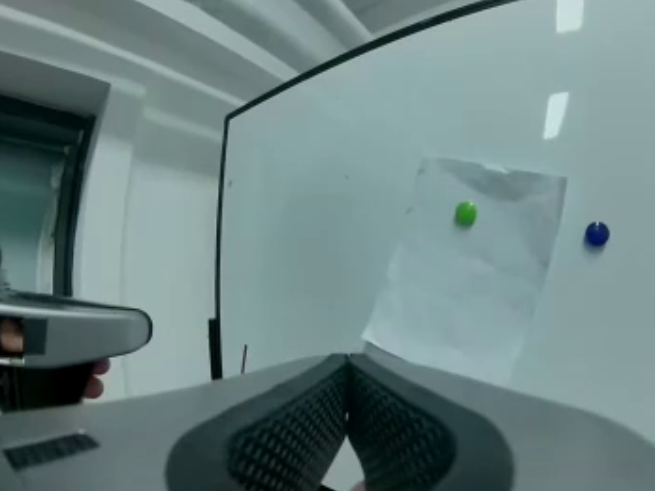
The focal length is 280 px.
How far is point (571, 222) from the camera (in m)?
0.302
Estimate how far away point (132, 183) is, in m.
0.713
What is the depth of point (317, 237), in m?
0.522
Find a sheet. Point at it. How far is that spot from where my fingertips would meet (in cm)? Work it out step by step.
Where the fingertips would meet: pixel (330, 344), depth ≈ 10.7 cm
Sheet: pixel (469, 269), depth ≈ 36.6 cm
Forward = object depth − fingertip depth = 36.6 − 10.7 = 25.9 cm
Right of the fingertips ≈ 17.3 cm
Down from the fingertips ≈ 2.7 cm
Distance = √(forward² + right² + down²) = √(25.9² + 17.3² + 2.7²) = 31.3 cm
